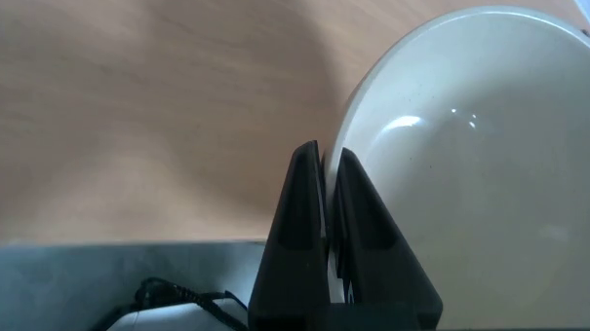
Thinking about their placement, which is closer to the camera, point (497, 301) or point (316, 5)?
point (497, 301)

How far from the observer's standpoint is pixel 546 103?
0.475ft

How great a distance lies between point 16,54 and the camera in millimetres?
113

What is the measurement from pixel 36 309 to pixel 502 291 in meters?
0.908

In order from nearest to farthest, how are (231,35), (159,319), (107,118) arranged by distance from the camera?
(107,118)
(231,35)
(159,319)

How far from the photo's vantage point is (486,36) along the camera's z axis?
12.4 centimetres

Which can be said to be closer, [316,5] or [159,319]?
[316,5]

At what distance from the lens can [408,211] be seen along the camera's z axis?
162mm

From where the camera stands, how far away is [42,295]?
0.707 metres

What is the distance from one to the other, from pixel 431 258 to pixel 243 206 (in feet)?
0.327

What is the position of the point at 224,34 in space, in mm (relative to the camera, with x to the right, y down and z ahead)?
(-37, -70, 170)

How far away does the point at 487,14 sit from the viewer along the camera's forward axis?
0.374 feet

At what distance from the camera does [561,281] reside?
14.1 cm

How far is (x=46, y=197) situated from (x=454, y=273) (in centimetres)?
17.9

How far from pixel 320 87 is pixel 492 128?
0.104m

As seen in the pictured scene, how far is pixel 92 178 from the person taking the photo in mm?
121

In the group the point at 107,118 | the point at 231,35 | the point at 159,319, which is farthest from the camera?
the point at 159,319

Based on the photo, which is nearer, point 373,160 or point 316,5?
point 373,160

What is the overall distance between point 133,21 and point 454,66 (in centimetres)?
14.4

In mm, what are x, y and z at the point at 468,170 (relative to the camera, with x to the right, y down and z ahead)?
(91, 3, 165)

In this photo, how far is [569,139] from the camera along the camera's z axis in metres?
0.145

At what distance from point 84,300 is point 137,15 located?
33.09 inches

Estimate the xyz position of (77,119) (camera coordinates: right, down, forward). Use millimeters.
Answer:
(-83, -18, 121)
